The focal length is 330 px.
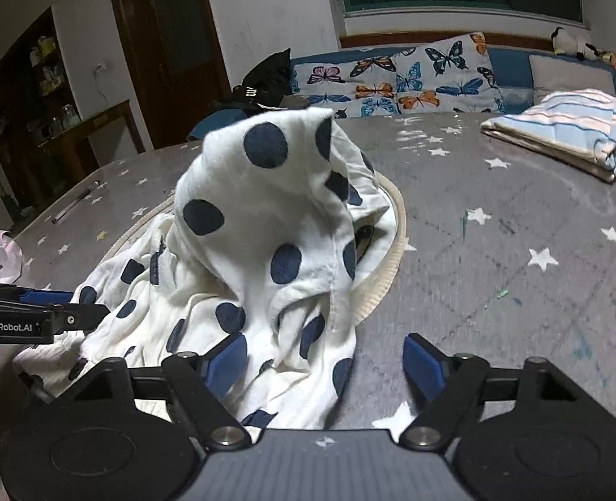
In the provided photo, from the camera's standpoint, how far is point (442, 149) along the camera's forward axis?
0.37 m

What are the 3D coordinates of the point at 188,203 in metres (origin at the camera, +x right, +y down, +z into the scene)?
(-0.058, -0.023, 0.155)

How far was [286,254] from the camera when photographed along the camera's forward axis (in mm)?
164

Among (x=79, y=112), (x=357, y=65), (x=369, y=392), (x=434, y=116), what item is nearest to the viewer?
(x=369, y=392)

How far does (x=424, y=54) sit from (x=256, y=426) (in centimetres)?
191.2

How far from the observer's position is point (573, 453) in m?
0.04

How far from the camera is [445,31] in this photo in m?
1.81

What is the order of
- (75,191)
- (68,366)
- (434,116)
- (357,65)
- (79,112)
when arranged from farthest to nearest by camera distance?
(79,112)
(357,65)
(75,191)
(434,116)
(68,366)

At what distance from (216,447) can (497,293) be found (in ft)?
0.60

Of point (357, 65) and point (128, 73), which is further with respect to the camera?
point (128, 73)

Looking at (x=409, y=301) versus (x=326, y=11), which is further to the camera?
(x=326, y=11)

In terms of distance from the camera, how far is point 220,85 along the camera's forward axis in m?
2.16

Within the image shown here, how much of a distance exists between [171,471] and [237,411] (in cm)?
10.1

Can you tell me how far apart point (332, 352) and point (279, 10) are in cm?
223.5

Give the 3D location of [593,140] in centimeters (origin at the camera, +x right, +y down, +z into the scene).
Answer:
(31.2, -12.5, 25.2)

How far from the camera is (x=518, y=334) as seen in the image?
5.96 inches

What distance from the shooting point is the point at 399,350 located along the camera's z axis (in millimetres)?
165

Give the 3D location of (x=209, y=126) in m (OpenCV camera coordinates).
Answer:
(-0.464, -0.579, 1.446)

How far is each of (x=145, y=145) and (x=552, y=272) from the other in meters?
3.01

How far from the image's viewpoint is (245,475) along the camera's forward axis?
0.04 meters

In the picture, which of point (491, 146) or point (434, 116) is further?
point (434, 116)

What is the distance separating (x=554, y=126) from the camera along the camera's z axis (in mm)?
304

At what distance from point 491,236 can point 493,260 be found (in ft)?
0.09
